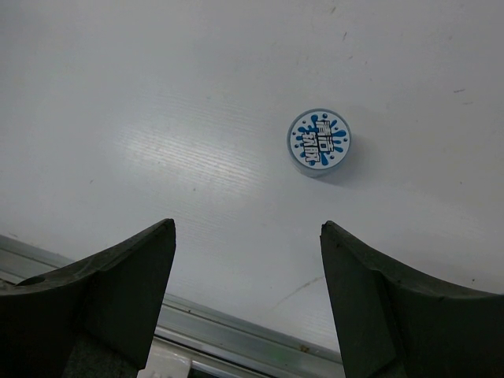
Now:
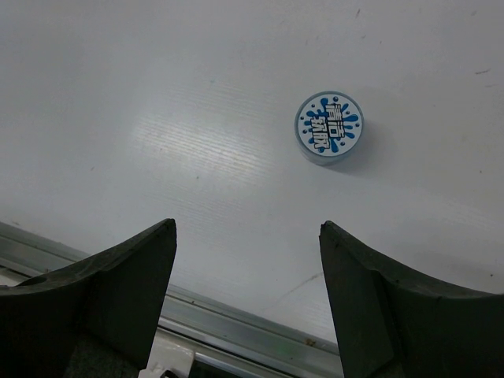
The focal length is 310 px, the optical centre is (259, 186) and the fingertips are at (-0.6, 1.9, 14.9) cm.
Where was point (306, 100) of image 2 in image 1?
[298, 117]
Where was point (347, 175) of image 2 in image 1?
[337, 186]
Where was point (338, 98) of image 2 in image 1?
[327, 114]
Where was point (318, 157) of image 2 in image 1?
[309, 169]
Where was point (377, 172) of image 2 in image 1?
[365, 183]
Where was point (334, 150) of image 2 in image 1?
[324, 163]
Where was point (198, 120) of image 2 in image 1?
[195, 134]
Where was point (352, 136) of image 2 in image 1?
[340, 150]
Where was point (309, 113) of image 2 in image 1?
[301, 129]
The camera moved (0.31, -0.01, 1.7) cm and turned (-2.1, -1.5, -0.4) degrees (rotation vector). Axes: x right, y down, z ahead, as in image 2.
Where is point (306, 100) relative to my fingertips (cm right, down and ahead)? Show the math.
Match in image 1: (298, 117)
Lens distortion: small
Without the rotation = (298, 117) rotated by (2.1, 1.5, 0.4) degrees = (307, 105)
Parallax in y = 105 - 100 = 5 px, too small to triangulate
Depth by eye ~ 28.8 cm
Right of the camera = (x - centre x) * depth / focal length = (306 - 259) * 28.8 / 310 = 4.4 cm
Down from the camera = (y - centre y) * depth / focal length = (100 - 186) * 28.8 / 310 = -8.0 cm
Offset = (right, down, depth) - fingertips = (4.4, -8.0, 28.8) - (-0.6, 1.9, 14.9) = (5.0, -9.9, 13.9) cm
Would the fingertips close on that exact spot? no
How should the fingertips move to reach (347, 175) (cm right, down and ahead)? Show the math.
Match in image 1: (337, 186)
Lens distortion: small
Without the rotation = (337, 186) rotated by (2.1, 1.5, 0.4) degrees = (346, 175)
Parallax in x = 346 - 347 = -1 px, too small to triangulate
Depth by eye ~ 34.8 cm
Right of the camera = (x - centre x) * depth / focal length = (347 - 259) * 34.8 / 310 = 9.9 cm
Down from the camera = (y - centre y) * depth / focal length = (175 - 186) * 34.8 / 310 = -1.2 cm
Offset = (right, down, depth) - fingertips = (9.9, -1.2, 34.8) - (-0.6, 1.9, 14.9) = (10.5, -3.1, 19.9) cm
Would the fingertips close on that exact spot? no
